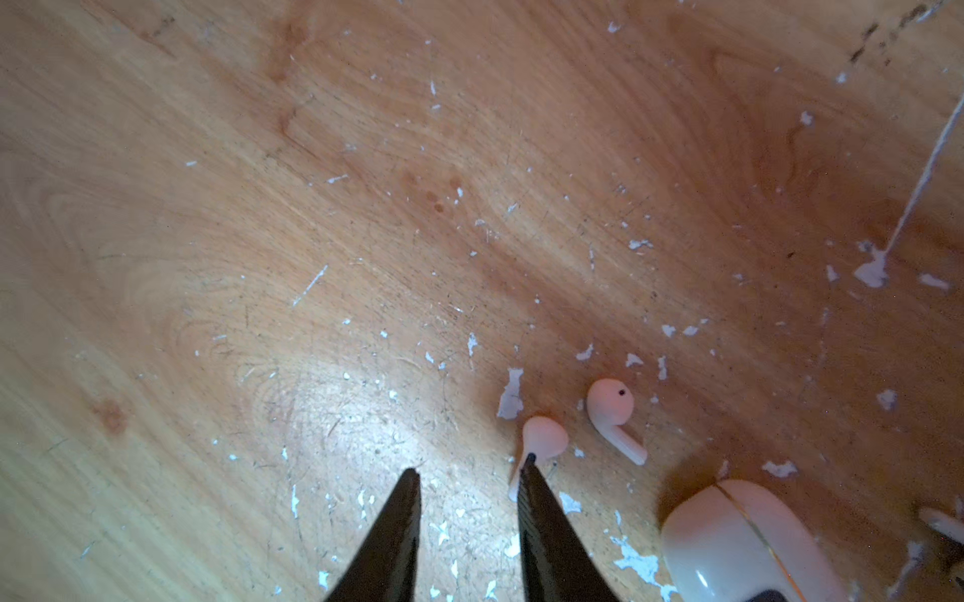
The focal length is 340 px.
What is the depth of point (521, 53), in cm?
13.7
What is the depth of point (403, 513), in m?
0.076
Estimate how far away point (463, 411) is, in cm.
13.6
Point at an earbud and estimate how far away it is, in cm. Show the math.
Location: (610, 398)
Opposite edges: (604, 379), (622, 452)
Apparent size = √((622 - 604)² + (452 - 379)²) = 75 px
Physical size ≈ 2.7 cm
Distance from the camera = focal length × physical size / apparent size = 340 × 2.7 / 75 = 12.2 cm
